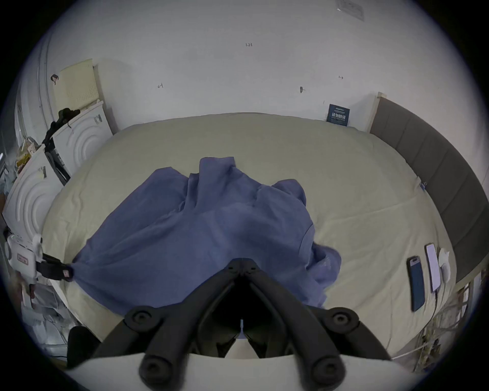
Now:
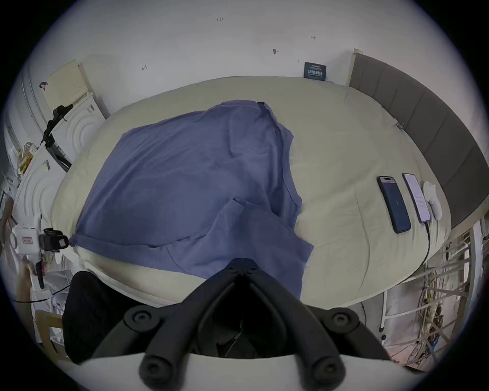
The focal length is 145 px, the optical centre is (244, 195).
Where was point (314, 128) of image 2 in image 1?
[359, 206]
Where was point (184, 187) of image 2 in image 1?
hidden
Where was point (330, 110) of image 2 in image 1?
[367, 175]
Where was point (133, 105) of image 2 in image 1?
[144, 125]
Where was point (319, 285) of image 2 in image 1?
out of view
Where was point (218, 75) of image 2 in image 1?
[240, 109]
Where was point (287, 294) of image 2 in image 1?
on the gripper
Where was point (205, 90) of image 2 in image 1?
[227, 127]
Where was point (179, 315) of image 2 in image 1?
on the gripper
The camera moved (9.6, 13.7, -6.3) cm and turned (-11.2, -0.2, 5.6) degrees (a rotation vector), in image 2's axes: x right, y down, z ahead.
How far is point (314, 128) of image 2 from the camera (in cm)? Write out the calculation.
In image 1: (359, 206)
Lens distortion: too large to triangulate
Depth by eye ≈ 35.9 cm
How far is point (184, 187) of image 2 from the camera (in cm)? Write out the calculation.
In image 1: hidden, so can't triangulate
Depth by eye ≈ 28.7 cm
